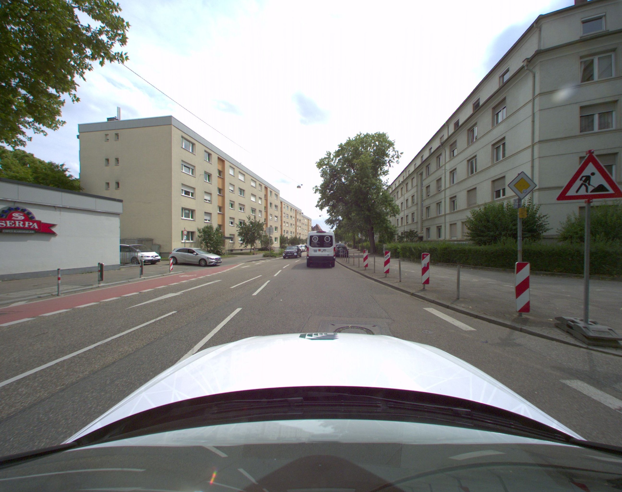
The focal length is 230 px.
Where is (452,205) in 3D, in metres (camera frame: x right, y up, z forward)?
(15.81, 4.46, 26.81)

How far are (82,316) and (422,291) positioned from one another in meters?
8.85

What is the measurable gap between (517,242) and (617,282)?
346 cm

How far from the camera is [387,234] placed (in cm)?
3126

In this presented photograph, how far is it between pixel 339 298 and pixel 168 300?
4.96 m

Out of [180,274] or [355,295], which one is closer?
[355,295]

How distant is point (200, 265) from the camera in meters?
18.2

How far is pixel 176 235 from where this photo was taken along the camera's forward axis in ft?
87.0

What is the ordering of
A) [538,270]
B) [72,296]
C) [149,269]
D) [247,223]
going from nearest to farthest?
[72,296] → [538,270] → [149,269] → [247,223]

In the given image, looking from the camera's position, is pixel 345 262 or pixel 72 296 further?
pixel 345 262

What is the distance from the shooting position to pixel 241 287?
331 inches

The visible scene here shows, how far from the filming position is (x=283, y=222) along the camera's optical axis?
245 ft

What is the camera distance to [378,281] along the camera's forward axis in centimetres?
984

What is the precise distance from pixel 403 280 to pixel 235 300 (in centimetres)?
712

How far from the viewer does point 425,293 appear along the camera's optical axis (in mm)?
7108

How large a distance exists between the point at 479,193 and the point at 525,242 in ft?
41.0

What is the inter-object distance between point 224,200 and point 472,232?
33.2m

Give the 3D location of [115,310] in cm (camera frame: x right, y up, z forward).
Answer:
(-505, -164, 588)

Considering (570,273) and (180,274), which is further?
(180,274)

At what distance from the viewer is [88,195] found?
43.1 feet

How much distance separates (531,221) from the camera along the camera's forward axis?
12.3 metres

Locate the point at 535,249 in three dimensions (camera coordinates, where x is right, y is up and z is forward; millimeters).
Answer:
(9739, -215, 10309)

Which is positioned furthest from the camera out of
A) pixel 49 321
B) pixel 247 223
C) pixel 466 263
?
pixel 247 223
